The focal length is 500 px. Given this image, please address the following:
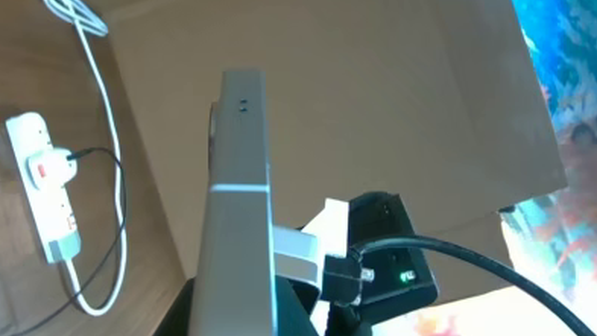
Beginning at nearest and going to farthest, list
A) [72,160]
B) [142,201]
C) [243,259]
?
[243,259], [72,160], [142,201]

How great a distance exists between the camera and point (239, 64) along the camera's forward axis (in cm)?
99.6

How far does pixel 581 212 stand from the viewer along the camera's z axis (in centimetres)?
257.4

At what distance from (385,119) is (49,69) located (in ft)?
2.049

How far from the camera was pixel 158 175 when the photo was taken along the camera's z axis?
3.435ft

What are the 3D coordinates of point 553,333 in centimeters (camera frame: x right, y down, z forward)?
(121.9, 79.1, 258.6)

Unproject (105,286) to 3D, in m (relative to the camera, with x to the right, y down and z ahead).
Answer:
(-0.299, 0.184, 0.749)

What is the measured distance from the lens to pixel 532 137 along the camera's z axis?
98.5cm

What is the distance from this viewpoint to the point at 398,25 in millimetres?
964

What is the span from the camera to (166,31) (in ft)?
3.261

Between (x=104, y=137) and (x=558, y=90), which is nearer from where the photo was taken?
(x=104, y=137)

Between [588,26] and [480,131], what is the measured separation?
6.158 feet

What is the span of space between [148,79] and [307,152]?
371mm

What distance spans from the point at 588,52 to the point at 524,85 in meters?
1.810

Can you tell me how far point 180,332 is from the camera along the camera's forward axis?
7.0cm

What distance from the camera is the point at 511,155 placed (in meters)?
0.993

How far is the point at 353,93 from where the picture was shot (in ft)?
3.247

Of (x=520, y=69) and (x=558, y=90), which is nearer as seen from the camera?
(x=520, y=69)

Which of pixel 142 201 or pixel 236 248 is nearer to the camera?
pixel 236 248

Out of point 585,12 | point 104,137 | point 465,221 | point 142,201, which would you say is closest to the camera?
point 104,137

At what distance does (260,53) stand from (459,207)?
0.498m

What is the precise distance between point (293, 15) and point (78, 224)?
0.567 metres

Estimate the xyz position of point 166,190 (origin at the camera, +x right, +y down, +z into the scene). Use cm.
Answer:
(-28.8, 4.9, 105.3)
